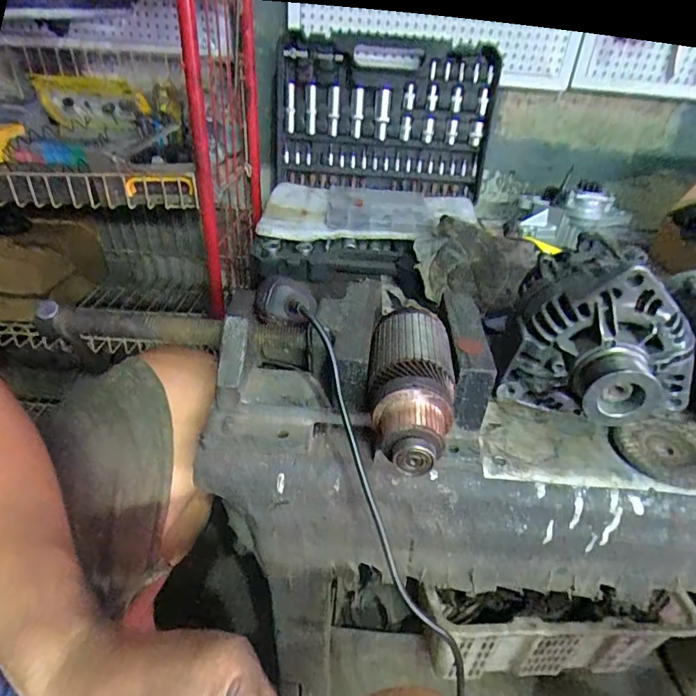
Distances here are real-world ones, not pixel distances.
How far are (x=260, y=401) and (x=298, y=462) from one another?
0.07m

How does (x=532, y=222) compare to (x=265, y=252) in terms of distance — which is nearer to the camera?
(x=265, y=252)

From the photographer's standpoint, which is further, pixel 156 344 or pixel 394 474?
pixel 156 344

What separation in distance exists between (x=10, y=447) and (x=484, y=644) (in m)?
0.61

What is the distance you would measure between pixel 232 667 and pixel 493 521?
0.28 metres

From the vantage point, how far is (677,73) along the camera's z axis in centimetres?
80.9

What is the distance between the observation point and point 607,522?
0.45m

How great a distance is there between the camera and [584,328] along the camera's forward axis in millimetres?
448

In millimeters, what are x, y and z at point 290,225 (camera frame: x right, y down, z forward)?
(-87, -186, 749)

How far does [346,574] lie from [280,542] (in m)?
0.08

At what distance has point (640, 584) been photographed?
1.572 ft

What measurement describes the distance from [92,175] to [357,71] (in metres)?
0.44

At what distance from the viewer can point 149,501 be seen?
472 mm

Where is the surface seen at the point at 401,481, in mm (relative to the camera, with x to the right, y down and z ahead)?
(48, 120, 444)

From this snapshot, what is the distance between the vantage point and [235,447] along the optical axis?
1.452ft

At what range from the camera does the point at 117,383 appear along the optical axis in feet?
1.61

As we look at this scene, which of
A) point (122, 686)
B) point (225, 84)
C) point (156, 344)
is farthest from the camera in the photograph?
point (225, 84)

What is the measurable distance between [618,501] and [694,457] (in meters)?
0.10

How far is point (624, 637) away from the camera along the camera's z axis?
0.64 metres

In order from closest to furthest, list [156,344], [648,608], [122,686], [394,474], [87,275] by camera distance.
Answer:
[122,686], [394,474], [156,344], [648,608], [87,275]

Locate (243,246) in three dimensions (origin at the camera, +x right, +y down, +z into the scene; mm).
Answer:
(-217, -211, 1024)

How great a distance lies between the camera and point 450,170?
90.0 centimetres

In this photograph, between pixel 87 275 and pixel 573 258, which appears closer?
pixel 573 258
